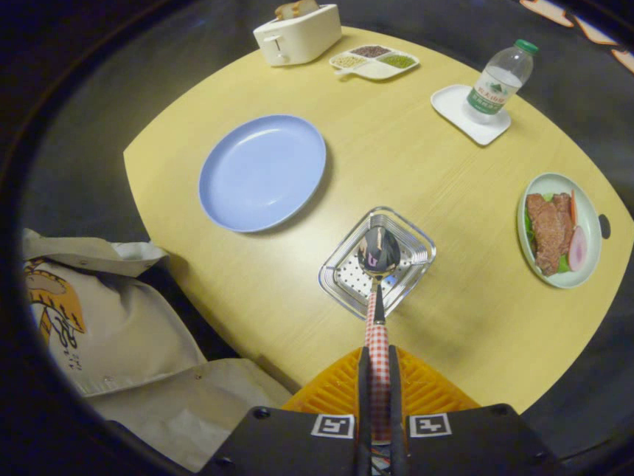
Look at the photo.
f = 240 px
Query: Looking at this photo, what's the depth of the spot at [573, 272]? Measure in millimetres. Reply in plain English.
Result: Seen from the camera, the spot at [573, 272] lies at a depth of 210 millimeters.
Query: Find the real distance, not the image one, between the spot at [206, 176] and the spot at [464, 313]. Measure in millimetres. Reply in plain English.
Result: Straight-line distance, the spot at [206, 176] to the spot at [464, 313]: 461 millimeters.
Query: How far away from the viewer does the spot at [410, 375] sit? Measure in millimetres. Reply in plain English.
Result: Relative to the camera, the spot at [410, 375] sits at a depth of 94 millimeters.
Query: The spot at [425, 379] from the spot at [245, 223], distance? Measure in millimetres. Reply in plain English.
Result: Taking depth into account, the spot at [425, 379] and the spot at [245, 223] are 317 millimeters apart.
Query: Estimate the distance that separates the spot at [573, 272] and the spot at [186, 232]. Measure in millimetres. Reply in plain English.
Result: The distance from the spot at [573, 272] to the spot at [186, 232] is 664 millimeters.
